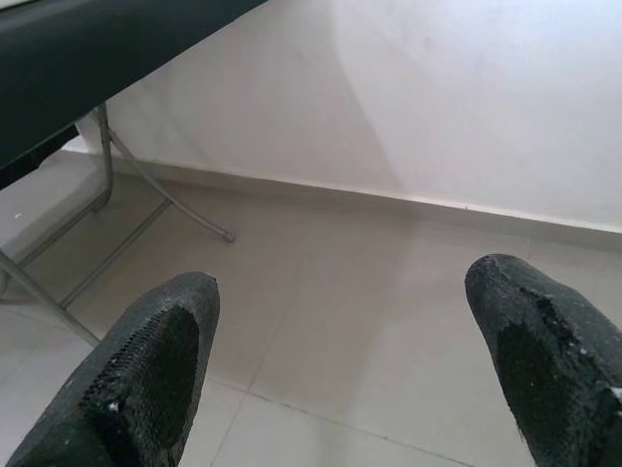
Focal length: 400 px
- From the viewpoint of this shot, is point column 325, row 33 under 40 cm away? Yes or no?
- no
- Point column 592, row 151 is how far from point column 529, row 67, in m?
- 0.245 m
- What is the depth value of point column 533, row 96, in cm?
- 86.7 cm
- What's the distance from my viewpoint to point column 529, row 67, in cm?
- 83.6 cm
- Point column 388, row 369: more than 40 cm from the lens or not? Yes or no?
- yes
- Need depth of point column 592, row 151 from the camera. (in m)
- 0.896 m
